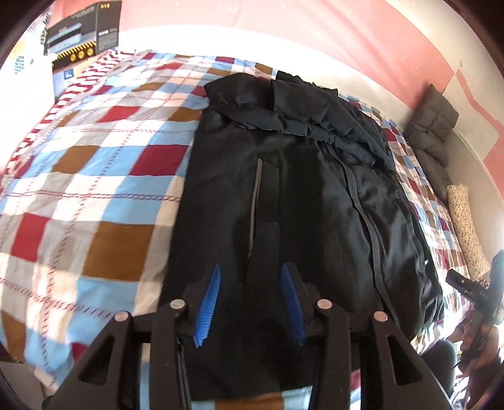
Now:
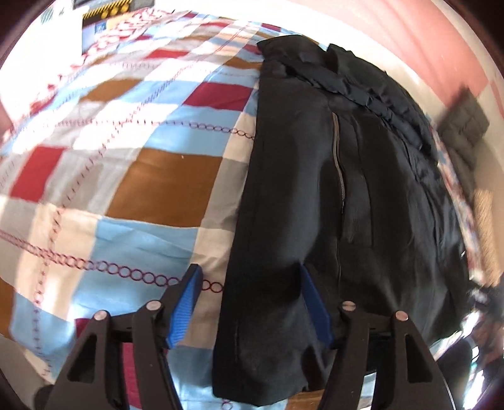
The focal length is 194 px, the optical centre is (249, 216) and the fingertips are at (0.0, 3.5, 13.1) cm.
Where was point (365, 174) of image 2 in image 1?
[281, 220]
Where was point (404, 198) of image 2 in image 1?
[321, 238]
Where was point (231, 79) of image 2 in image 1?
[171, 138]
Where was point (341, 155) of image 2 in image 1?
[258, 205]
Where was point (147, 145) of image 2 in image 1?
[103, 218]
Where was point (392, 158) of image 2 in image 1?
[317, 195]
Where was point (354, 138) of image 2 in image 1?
[276, 183]
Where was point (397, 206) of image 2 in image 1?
[311, 247]
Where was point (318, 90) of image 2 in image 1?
[251, 134]
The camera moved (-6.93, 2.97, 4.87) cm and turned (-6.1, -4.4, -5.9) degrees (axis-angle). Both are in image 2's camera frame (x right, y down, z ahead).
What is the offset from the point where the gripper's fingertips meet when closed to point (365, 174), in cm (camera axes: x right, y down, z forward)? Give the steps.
In image 1: (281, 220)
Lens distortion: too large to triangulate
Estimated depth ≈ 17.5 cm
Right of the camera ≈ 12.3 cm
Down from the camera ≈ -4.4 cm
Offset = (right, down, depth) - fingertips = (12.3, -4.4, 17.5) - (0.0, 3.5, 13.1) = (12.3, -7.9, 4.4) cm
If I closed now, would that point be between the fingertips? no
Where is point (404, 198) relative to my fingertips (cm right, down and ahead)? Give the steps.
In image 1: (321, 238)
Lens distortion: too large to triangulate
Estimated depth ≈ 16.2 cm
Right of the camera ≈ 17.1 cm
Down from the camera ≈ -1.9 cm
Offset = (right, down, depth) - fingertips = (17.1, -1.9, 16.2) - (0.0, 3.5, 13.1) = (17.1, -5.4, 3.1) cm
If I closed now, would that point be between the fingertips? no
